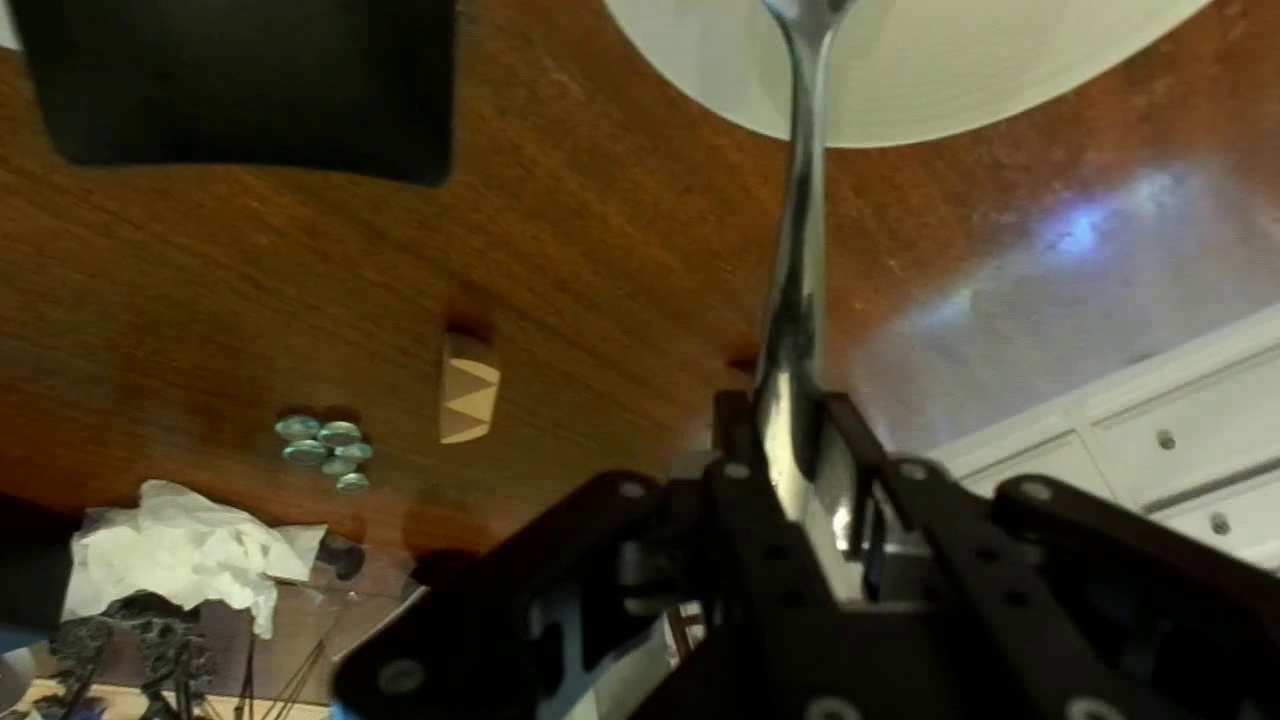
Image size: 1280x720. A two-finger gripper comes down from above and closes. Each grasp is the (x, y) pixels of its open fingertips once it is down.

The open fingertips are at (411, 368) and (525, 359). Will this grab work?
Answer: Yes

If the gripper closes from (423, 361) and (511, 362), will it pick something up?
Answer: Yes

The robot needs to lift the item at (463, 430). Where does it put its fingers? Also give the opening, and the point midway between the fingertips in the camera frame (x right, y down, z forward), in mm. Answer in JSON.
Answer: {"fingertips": [[418, 373], [513, 373]], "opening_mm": 45, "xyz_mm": [-86, 5, 354]}

